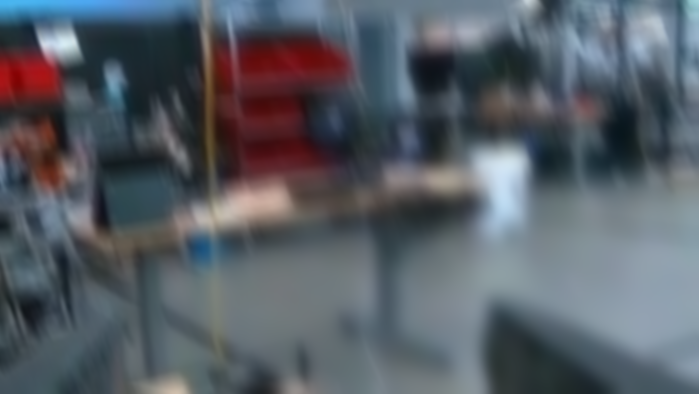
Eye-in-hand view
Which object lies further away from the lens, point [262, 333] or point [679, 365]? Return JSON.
{"value": "point [262, 333]"}
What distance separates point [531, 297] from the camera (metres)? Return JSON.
{"value_m": 3.89}
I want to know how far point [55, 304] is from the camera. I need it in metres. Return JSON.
{"value_m": 2.22}
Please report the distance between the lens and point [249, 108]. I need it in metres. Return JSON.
{"value_m": 5.27}
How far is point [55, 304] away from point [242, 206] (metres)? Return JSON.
{"value_m": 0.77}
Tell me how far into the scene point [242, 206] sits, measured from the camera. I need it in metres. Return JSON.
{"value_m": 2.67}
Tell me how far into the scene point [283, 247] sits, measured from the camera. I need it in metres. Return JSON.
{"value_m": 5.15}
